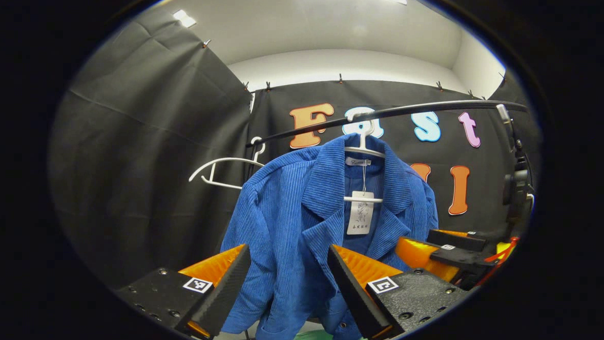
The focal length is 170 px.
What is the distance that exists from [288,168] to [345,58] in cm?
205.9

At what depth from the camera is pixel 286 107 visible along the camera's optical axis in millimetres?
968

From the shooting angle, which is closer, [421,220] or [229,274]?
[229,274]

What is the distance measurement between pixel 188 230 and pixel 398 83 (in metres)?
1.522

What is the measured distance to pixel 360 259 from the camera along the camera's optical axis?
114mm

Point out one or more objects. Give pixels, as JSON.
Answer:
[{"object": "white plastic hanger", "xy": [363, 146]}]

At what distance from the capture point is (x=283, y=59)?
61.87 inches

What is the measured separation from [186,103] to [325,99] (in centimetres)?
77.0

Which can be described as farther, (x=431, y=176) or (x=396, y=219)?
(x=431, y=176)

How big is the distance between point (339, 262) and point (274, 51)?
235.9 centimetres

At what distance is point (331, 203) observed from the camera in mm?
228

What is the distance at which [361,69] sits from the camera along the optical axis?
1.449 m

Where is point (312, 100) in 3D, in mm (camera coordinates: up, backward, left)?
(489, -931, -69)

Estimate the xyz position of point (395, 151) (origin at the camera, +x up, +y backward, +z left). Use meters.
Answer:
(0.104, -0.733, -0.479)

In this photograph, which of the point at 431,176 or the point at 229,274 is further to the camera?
the point at 431,176

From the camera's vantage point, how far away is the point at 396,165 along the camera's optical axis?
0.836 ft

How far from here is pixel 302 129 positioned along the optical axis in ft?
1.273

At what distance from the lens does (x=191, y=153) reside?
0.594 meters
